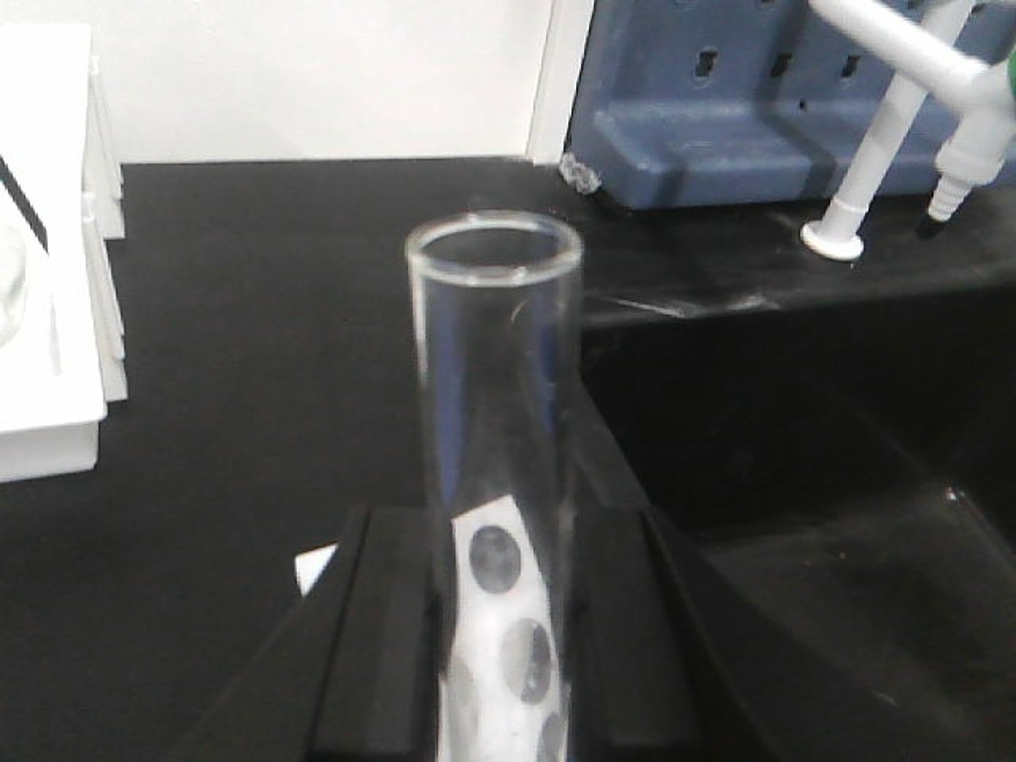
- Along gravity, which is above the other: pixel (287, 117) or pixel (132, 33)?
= pixel (132, 33)
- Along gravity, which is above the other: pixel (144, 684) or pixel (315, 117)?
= pixel (315, 117)
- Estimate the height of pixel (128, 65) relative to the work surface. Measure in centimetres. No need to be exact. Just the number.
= 6
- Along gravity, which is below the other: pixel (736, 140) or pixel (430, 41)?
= pixel (736, 140)
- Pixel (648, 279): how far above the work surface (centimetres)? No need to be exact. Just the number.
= 0
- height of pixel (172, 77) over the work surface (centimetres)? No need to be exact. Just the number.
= 6
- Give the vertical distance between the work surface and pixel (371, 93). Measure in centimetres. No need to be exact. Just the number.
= 5
